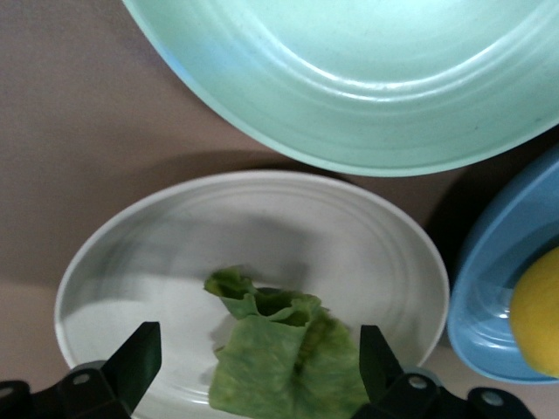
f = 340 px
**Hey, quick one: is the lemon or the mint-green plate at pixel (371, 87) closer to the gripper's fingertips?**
mint-green plate

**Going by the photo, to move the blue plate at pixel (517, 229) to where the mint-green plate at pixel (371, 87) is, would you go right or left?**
left

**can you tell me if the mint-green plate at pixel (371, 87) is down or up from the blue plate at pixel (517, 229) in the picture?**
up

